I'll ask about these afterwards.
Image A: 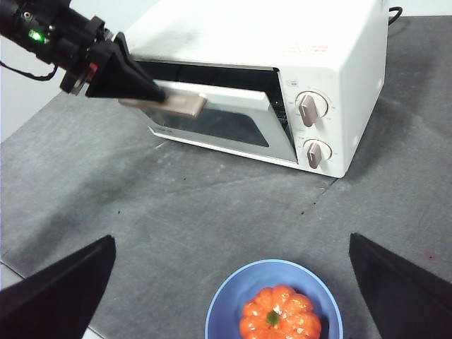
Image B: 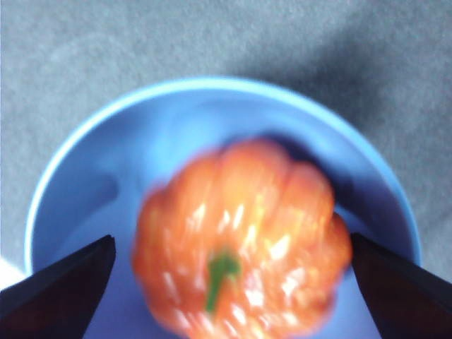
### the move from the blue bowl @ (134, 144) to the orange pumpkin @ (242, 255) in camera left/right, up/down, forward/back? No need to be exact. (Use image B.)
right: 4 cm, down: 4 cm, back: 2 cm

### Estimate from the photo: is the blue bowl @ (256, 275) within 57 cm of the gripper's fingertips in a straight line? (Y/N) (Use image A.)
Y

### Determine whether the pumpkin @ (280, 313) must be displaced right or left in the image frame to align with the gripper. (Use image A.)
left

